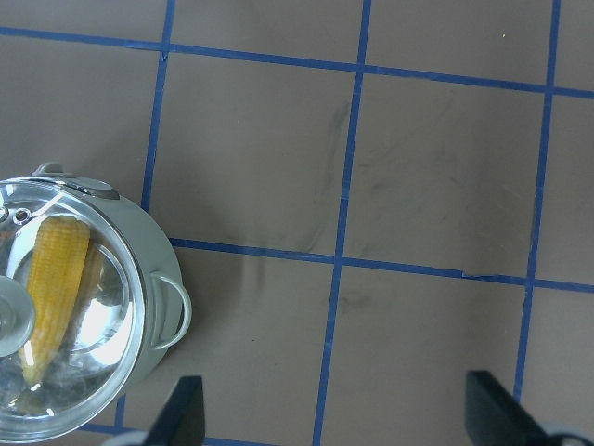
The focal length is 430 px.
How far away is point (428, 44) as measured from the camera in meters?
0.528

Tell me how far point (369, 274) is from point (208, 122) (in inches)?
10.75

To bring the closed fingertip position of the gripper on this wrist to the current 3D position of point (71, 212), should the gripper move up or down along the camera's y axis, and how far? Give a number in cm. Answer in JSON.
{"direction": "up", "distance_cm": 6.8}

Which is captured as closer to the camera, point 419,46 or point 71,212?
point 71,212

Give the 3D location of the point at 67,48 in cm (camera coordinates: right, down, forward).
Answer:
(-29.1, -21.2, 52.8)

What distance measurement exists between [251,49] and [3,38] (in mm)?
310

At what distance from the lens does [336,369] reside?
526 millimetres

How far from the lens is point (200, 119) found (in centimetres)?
52.8

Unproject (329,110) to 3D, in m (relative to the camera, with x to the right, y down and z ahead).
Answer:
(0.032, -0.135, 0.528)

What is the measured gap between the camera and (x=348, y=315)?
52.6 centimetres

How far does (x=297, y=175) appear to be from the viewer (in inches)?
20.78

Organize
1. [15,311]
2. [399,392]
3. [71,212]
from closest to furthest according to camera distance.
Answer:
[15,311], [71,212], [399,392]

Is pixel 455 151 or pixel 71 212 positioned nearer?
pixel 71 212

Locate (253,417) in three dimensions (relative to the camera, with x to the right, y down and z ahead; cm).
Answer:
(-6.0, 24.2, 52.5)

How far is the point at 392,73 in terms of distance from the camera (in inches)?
20.81

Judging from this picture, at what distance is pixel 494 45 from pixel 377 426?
49.0 centimetres

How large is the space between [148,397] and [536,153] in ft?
1.848

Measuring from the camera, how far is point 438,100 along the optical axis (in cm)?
52.8

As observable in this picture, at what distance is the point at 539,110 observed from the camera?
20.78 inches

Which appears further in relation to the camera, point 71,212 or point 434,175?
point 434,175

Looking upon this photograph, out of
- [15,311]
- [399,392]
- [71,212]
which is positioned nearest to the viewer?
[15,311]

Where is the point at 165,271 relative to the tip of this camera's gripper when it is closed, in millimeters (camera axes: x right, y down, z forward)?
(-155, -6, 293)

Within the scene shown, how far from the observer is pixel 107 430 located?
1.724ft

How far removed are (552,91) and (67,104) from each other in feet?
1.967

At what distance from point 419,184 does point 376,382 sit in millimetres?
248

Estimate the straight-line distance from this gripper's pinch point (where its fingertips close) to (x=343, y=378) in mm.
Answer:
392

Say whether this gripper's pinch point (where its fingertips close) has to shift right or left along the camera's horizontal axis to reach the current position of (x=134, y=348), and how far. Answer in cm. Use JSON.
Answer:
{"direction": "left", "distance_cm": 16.7}
